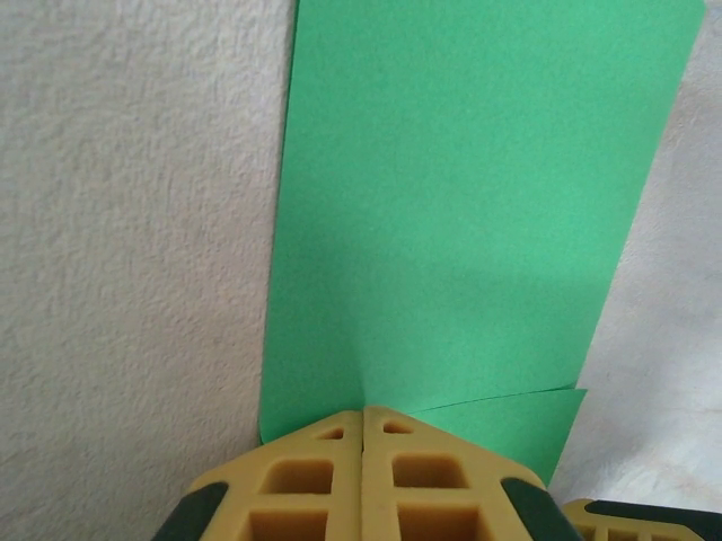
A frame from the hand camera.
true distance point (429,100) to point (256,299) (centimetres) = 4.6
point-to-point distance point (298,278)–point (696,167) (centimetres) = 13.3
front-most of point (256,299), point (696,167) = point (256,299)
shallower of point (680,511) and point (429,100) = point (429,100)
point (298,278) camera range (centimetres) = 7.6
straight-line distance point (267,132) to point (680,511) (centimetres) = 15.6
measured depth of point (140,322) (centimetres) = 6.5
